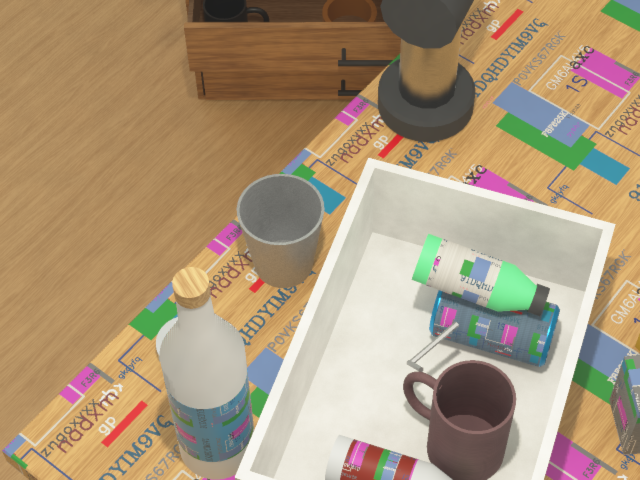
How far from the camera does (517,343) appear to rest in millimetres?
1371

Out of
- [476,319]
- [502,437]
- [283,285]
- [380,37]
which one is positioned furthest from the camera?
[380,37]

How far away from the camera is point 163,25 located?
2.741 metres

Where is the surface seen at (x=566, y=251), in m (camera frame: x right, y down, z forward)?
(0.255, 0.012, 1.416)

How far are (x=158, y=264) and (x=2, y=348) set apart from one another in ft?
1.000

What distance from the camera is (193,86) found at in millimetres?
2649

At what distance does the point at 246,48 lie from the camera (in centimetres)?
227.8

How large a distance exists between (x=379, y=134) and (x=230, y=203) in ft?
3.054

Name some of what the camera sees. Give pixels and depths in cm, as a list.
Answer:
- cup (280,221): 148.1 cm
- hex key (431,345): 133.3 cm

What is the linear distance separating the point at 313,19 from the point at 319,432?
3.840 ft

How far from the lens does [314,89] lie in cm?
258.6

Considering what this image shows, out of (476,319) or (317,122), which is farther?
(317,122)

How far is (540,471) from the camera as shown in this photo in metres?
1.219

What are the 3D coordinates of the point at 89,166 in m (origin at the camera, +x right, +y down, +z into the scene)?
(-0.428, -0.136, 2.542)

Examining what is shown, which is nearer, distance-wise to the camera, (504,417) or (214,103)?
(504,417)

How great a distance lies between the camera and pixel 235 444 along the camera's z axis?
4.268 ft

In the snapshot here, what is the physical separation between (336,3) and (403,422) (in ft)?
3.768

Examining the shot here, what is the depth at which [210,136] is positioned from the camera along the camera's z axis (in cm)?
257.9
